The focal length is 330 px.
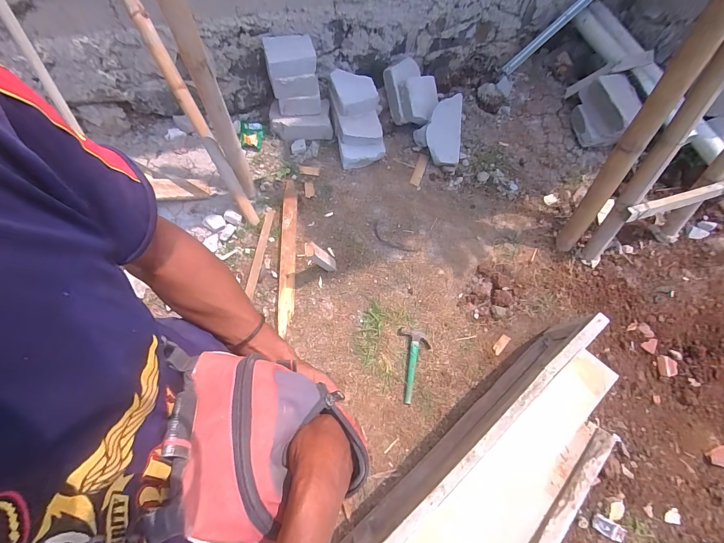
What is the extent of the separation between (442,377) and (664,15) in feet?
7.371

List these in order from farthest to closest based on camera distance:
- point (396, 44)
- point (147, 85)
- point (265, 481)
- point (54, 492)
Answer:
point (396, 44) → point (147, 85) → point (265, 481) → point (54, 492)

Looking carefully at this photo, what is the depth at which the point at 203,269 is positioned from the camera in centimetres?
39.7

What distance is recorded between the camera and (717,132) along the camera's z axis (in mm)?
1580

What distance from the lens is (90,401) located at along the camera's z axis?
17.8cm

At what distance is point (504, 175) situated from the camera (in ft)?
5.878

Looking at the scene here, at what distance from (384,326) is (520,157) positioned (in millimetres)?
1257

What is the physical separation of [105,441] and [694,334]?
203.0 centimetres

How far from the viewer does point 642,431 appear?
1313 millimetres

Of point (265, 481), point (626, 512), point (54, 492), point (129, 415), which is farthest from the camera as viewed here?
point (626, 512)

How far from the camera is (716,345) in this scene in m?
1.443

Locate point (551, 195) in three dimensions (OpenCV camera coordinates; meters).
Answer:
(0.990, -0.398, 1.736)

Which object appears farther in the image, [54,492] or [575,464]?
[575,464]

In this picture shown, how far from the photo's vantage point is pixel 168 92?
5.225 ft

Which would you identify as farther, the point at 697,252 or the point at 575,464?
the point at 697,252

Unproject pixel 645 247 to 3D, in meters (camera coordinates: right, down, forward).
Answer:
(1.365, -0.115, 1.600)

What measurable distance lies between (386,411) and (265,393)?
1.115m

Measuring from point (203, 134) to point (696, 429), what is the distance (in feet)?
7.483

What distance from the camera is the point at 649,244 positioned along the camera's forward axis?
160.2 centimetres

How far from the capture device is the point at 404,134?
1.848m

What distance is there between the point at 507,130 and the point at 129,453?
2.190 metres

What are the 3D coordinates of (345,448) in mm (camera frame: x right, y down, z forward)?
(-16, 167, 315)

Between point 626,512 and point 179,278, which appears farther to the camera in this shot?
point 626,512
